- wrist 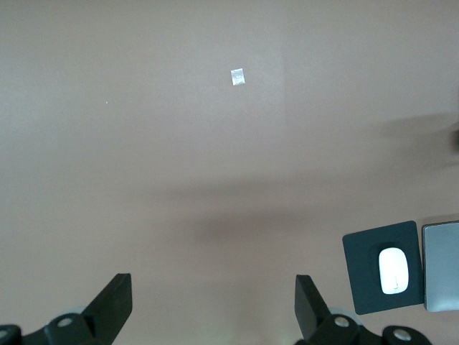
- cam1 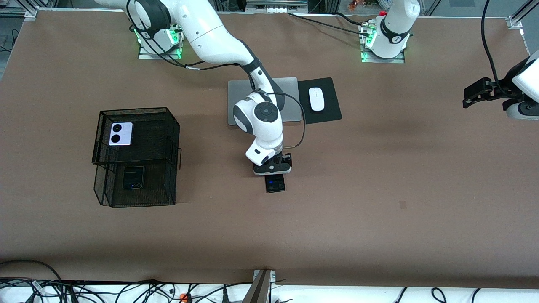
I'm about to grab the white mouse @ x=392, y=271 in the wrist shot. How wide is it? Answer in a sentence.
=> The span of the white mouse @ x=392, y=271 in the wrist shot from edge to edge is 6.0 centimetres.
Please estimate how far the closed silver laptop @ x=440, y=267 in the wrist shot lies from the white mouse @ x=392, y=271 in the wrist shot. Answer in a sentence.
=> The white mouse @ x=392, y=271 in the wrist shot lies at a distance from the closed silver laptop @ x=440, y=267 in the wrist shot of about 10.8 centimetres.
